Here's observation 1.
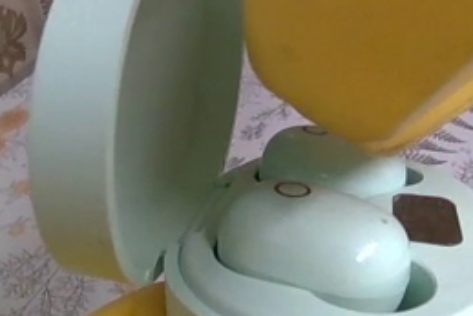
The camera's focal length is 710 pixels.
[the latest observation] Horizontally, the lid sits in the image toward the left.
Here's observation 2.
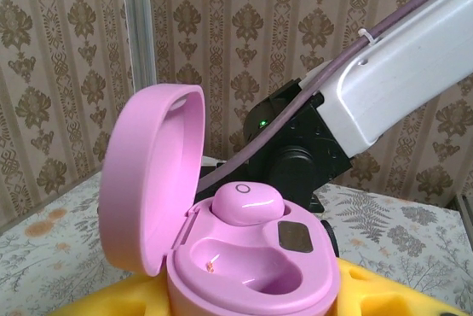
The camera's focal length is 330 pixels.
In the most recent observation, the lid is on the left.
